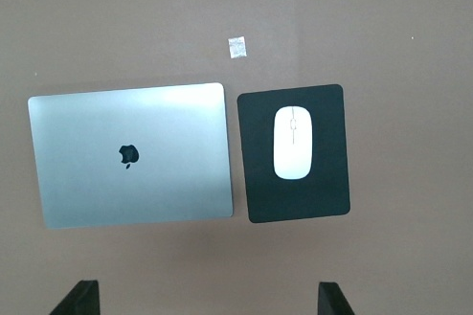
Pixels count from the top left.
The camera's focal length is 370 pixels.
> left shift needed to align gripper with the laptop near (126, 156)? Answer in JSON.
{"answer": true}
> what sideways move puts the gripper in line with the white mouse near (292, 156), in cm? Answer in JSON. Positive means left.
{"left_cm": -10.3}
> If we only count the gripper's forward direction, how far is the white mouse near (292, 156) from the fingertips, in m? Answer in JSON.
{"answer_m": 0.422}
